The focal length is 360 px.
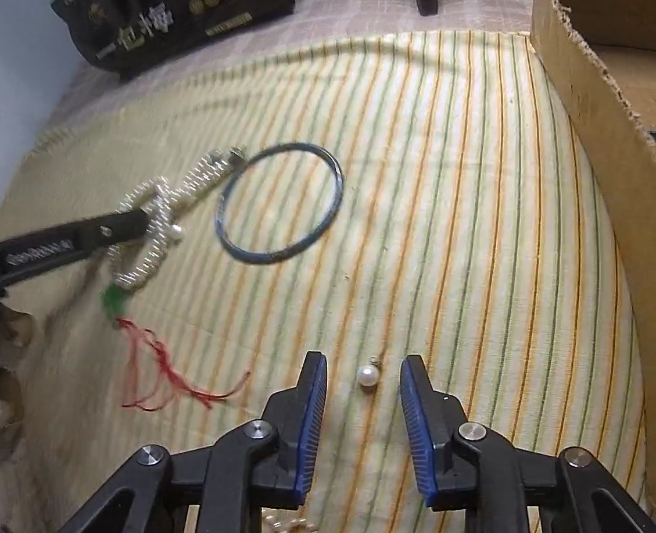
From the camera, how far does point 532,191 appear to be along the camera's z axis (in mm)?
137

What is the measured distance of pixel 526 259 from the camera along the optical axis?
12.8 centimetres

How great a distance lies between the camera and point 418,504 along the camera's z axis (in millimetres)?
112

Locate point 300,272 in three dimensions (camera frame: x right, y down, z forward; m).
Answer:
(-0.013, 0.003, 0.161)

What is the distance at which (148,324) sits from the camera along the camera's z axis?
183 millimetres

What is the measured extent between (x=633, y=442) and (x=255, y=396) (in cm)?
16.1

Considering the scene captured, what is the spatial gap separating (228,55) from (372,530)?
337mm

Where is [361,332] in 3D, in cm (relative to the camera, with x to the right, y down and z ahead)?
(1.3, 2.7, 14.3)

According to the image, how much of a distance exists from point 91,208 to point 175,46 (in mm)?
179

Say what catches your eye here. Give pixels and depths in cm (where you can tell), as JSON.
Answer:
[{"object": "cardboard box", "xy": [628, 190], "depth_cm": 9.0}, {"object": "single pearl earring", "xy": [368, 376], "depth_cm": 13.2}, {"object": "necklace", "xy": [163, 219]}]

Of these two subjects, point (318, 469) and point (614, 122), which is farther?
point (318, 469)

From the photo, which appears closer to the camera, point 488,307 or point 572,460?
point 572,460

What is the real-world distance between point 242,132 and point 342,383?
160mm

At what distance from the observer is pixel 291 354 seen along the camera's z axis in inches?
5.86

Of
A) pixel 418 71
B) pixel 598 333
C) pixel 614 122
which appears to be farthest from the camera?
pixel 418 71

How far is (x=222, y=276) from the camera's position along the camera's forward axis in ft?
0.573

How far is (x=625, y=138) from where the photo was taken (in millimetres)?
80

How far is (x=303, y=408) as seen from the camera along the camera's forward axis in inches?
3.44
